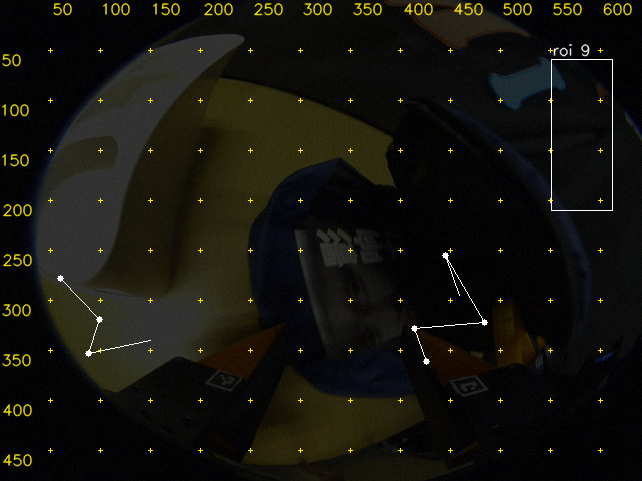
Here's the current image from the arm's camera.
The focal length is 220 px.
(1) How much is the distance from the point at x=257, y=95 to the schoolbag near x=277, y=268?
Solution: 36.0cm
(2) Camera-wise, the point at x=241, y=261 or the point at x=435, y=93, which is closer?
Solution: the point at x=241, y=261
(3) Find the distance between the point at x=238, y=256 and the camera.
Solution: 21.7cm
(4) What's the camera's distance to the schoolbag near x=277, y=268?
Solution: 20.3cm
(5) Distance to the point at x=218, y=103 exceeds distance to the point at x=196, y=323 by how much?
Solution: 8.1cm
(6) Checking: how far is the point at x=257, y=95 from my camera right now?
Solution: 30.2cm
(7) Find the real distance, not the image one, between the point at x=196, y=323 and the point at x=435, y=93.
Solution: 55.9cm
